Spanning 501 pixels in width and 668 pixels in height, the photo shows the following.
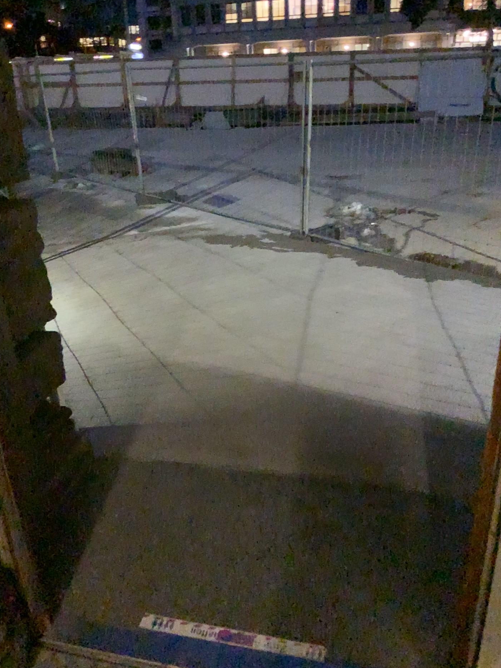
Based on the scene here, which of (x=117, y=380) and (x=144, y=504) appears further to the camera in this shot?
(x=117, y=380)

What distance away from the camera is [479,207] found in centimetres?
479

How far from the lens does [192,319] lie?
4.12 meters

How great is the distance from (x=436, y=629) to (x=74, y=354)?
2657 mm

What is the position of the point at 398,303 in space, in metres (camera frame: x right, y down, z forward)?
(1.12, -0.23, 4.28)

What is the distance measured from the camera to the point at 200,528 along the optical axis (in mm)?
2020

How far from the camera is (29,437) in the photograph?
76.5 inches

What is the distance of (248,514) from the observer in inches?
81.8

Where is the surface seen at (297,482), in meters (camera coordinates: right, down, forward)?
(0.18, 0.59, 2.25)

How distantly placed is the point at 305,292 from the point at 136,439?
2.41m

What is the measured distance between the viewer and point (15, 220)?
1858 millimetres

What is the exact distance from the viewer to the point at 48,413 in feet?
7.19

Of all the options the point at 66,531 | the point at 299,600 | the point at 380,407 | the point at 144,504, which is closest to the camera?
the point at 299,600

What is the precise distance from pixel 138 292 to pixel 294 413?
7.86ft

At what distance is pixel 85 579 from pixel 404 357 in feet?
7.20

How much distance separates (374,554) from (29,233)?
1.58 metres

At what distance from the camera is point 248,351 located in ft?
11.6

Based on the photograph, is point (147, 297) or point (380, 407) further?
point (147, 297)

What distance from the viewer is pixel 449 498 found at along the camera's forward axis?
212 centimetres

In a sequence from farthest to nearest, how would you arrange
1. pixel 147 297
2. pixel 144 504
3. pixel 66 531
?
pixel 147 297, pixel 144 504, pixel 66 531

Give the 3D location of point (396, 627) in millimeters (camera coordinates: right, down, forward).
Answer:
(410, 825, 1613)

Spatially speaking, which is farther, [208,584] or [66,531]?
[66,531]

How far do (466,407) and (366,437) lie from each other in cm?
59
